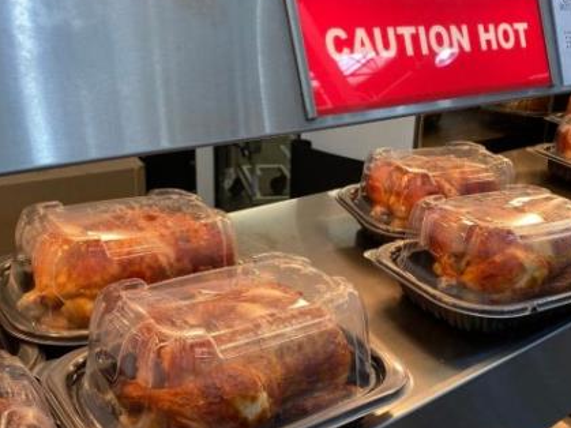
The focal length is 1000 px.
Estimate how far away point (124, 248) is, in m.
0.836
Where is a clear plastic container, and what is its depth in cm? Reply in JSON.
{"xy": [222, 357], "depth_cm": 72.3}
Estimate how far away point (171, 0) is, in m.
0.770
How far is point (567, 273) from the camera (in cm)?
92.6
